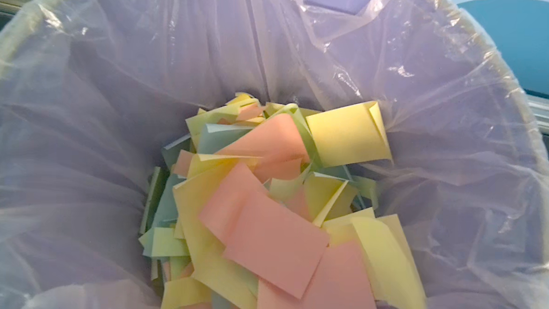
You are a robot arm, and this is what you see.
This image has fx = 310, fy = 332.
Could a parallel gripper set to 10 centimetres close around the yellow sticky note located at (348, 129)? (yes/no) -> Yes
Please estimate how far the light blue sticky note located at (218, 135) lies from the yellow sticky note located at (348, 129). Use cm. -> Approximately 10.7 centimetres
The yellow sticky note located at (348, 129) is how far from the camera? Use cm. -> Approximately 26.4 centimetres
